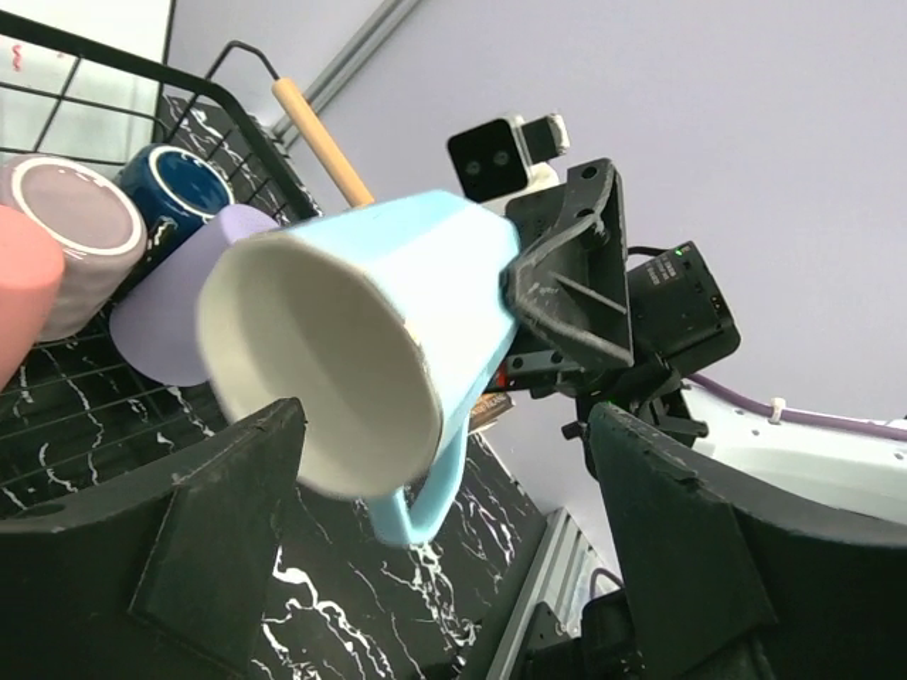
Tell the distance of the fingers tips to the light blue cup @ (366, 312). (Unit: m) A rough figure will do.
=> 0.04 meters.
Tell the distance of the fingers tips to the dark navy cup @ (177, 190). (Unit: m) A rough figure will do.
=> 0.35 meters.
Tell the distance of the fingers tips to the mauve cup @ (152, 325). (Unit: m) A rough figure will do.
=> 0.31 meters.
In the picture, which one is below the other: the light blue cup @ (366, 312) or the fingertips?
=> The fingertips.
